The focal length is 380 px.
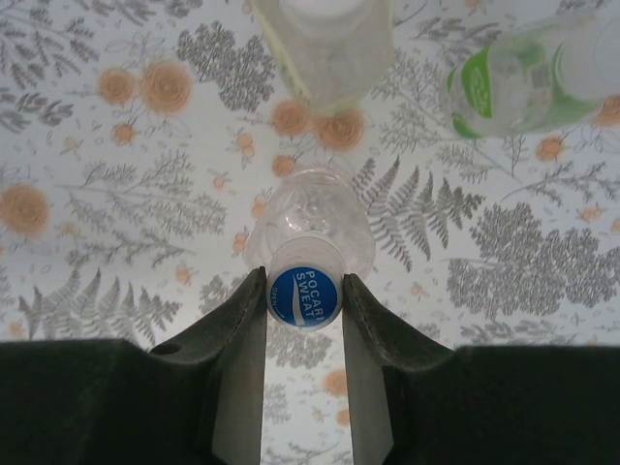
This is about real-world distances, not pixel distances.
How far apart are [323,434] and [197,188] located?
0.271 meters

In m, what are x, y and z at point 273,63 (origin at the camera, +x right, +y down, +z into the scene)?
(-0.031, -0.135, 0.307)

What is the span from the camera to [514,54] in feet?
0.659

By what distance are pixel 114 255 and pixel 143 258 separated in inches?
1.07

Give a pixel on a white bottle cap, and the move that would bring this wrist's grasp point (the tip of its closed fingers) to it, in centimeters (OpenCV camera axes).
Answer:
[303, 295], offset (-0.1, 0.3, -1.9)

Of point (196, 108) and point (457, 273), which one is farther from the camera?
point (457, 273)

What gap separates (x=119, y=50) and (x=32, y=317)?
0.263 m

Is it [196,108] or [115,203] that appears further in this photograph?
[115,203]

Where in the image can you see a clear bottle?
(315, 218)

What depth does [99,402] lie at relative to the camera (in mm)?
31

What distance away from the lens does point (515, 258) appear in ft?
1.098

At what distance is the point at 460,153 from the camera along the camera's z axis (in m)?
0.317

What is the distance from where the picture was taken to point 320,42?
11.7cm

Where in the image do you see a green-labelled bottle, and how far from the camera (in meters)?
(513,87), 0.202 meters

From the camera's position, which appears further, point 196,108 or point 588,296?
point 588,296

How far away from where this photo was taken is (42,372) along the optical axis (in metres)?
0.032

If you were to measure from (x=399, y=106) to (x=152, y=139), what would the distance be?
209mm

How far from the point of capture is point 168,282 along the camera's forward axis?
0.352 metres

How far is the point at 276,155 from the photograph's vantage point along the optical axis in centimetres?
32.3

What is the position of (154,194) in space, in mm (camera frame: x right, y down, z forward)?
(-138, -32, 334)
